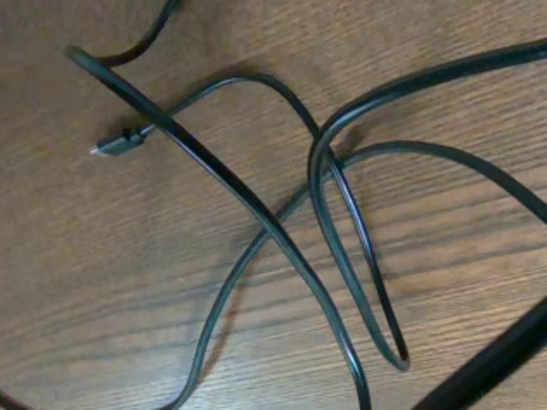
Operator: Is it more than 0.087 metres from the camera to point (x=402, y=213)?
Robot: Yes
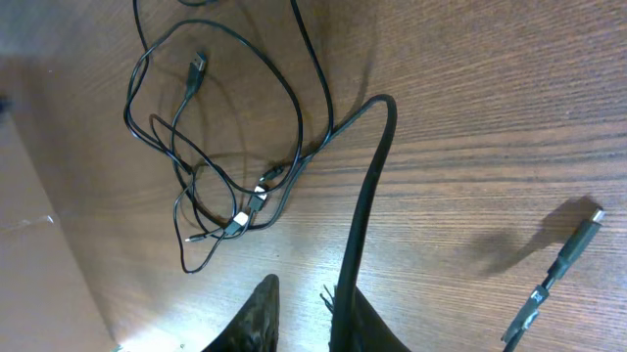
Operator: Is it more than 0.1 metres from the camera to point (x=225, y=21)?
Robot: Yes
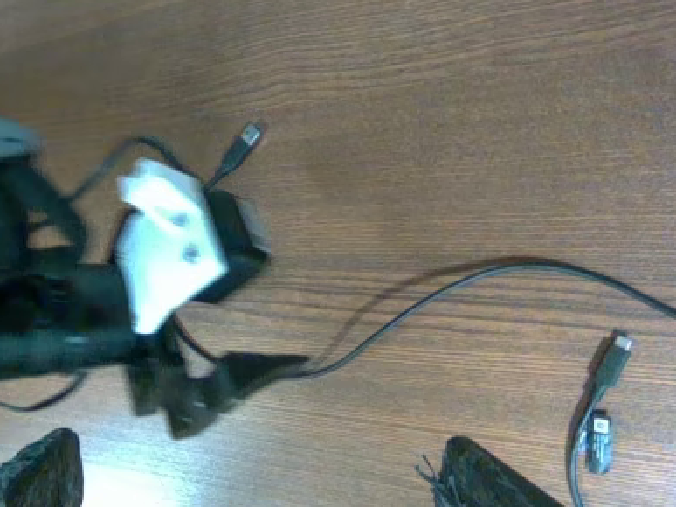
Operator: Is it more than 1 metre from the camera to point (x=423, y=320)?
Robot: No
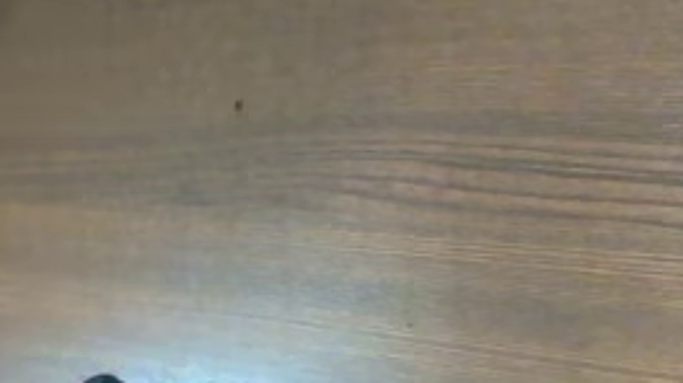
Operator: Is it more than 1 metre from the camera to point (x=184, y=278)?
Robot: No
